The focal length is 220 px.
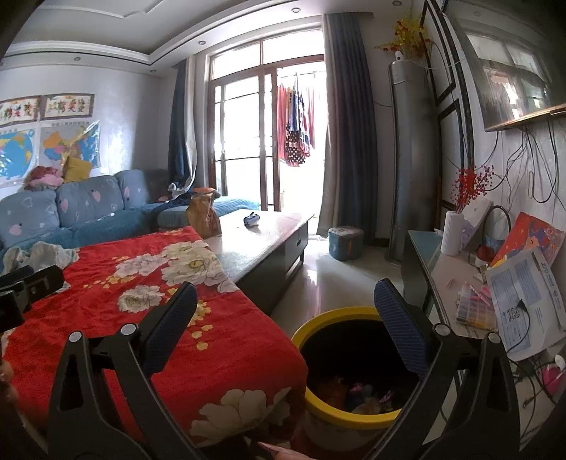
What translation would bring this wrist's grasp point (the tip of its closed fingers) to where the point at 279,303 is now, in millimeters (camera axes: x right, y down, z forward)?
(-22, 448, 1174)

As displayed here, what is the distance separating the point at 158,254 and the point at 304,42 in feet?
9.38

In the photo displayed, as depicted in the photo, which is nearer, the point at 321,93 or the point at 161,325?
the point at 161,325

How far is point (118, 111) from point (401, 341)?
3.79m

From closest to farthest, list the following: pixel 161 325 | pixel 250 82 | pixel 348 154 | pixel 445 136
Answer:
pixel 161 325, pixel 445 136, pixel 348 154, pixel 250 82

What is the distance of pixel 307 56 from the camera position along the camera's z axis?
205.4cm

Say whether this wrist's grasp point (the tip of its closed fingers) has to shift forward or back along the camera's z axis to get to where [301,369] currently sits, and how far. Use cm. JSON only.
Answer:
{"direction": "forward", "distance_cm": 9.9}

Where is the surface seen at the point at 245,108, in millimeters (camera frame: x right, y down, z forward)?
(-497, -1563, 2587)

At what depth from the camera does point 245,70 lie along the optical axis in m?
2.40

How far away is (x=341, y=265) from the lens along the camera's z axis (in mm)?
1777

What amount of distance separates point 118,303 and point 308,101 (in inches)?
121.54

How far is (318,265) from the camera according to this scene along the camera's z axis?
180.8 centimetres

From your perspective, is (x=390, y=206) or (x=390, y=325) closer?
(x=390, y=325)

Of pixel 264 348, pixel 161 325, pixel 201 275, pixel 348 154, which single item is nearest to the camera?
pixel 161 325

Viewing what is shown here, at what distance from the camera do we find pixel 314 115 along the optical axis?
2.71 m

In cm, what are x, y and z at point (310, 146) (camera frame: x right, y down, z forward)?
(37.6, -109.4, 287.5)

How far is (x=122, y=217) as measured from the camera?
186.8 centimetres

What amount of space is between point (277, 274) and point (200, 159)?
230.1cm

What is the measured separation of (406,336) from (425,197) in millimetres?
1882

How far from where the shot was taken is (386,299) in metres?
0.09

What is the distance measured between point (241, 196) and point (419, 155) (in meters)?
2.24

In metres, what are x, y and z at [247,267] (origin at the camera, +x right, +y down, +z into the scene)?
(-0.139, 0.168, 0.848)

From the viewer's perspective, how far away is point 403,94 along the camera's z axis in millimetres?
1382

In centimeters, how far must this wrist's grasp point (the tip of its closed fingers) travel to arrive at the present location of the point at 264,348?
17.0

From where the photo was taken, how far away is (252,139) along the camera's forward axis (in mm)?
2674

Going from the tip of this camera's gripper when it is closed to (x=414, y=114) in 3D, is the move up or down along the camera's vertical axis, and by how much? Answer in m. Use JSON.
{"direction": "up", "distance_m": 0.952}

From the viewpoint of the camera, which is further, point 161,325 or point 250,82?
point 250,82
